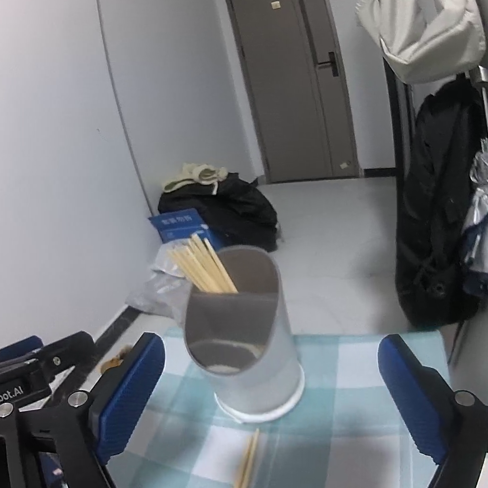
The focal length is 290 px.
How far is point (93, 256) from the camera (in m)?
1.04
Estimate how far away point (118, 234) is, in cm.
116.9
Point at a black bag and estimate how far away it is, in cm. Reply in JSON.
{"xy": [242, 218], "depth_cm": 139.5}
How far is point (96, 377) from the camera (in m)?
0.93
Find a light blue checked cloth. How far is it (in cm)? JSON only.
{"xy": [340, 471], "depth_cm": 23.2}
